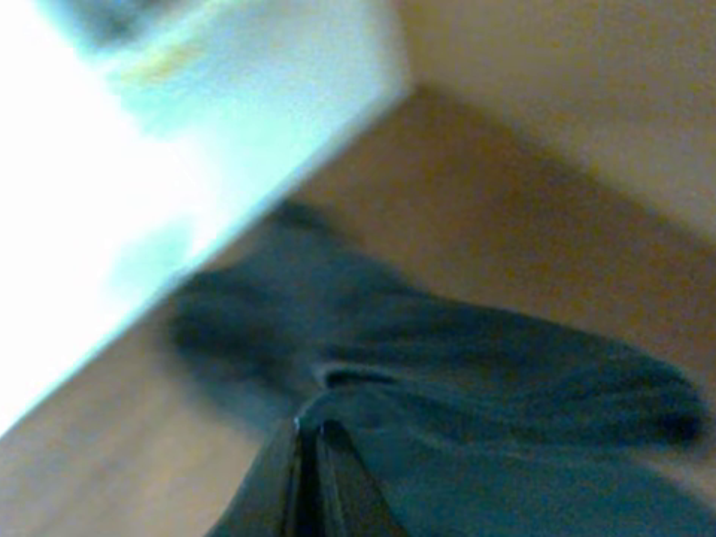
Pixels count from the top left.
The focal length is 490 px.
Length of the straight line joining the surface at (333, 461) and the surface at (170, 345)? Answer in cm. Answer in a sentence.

The surface at (333, 461) and the surface at (170, 345) sit about 35.4 cm from each other.

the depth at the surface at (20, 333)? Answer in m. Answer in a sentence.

The surface at (20, 333) has a depth from the camera of 0.351 m.

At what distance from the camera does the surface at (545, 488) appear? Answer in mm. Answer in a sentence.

The estimated depth of the surface at (545, 488) from the camera is 289 mm.

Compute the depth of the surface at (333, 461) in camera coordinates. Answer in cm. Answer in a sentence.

The camera is separated from the surface at (333, 461) by 7.3 cm.

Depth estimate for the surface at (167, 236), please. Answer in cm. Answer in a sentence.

The surface at (167, 236) appears at a camera distance of 39.2 cm.

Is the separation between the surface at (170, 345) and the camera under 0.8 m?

yes

